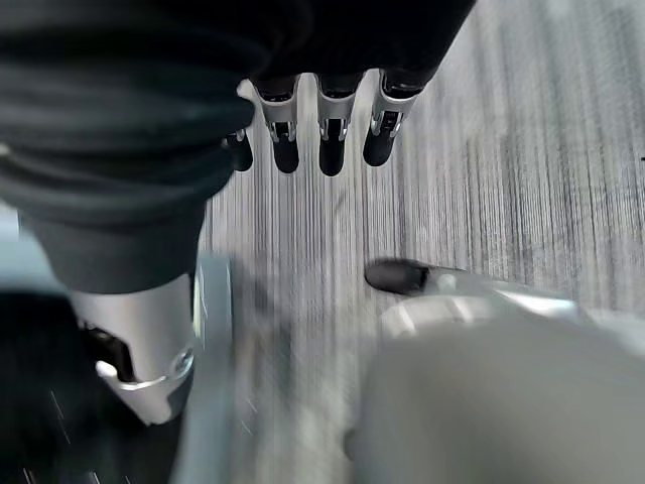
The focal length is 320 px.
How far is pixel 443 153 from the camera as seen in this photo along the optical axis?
1.988 feet

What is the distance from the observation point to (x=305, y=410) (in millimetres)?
619

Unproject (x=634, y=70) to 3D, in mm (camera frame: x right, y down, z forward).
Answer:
(572, -326, 545)

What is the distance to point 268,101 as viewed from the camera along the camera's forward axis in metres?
0.128

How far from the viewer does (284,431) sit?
0.625 m

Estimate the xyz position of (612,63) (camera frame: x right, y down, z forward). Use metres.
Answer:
(0.538, -0.341, 0.554)

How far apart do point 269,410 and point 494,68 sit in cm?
78.1

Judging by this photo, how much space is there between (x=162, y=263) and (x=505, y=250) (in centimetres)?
64.2

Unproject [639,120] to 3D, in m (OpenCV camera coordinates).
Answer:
(0.572, -0.235, 0.541)

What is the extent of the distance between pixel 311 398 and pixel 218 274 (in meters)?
0.298

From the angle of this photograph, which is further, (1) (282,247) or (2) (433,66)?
(1) (282,247)

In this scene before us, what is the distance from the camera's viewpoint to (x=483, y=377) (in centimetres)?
17.4

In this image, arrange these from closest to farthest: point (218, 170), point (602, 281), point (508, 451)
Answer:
point (218, 170) < point (508, 451) < point (602, 281)

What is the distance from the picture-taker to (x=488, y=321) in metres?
0.217

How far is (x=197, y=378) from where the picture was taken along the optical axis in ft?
1.589

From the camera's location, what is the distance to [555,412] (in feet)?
0.491

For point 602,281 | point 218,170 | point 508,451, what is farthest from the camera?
point 602,281

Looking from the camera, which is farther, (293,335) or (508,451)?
(293,335)

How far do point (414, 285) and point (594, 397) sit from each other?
40.2 cm

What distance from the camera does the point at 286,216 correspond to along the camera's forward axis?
0.653m

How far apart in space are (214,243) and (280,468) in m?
0.466

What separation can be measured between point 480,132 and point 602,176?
21.4 centimetres

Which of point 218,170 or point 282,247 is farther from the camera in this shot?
point 282,247
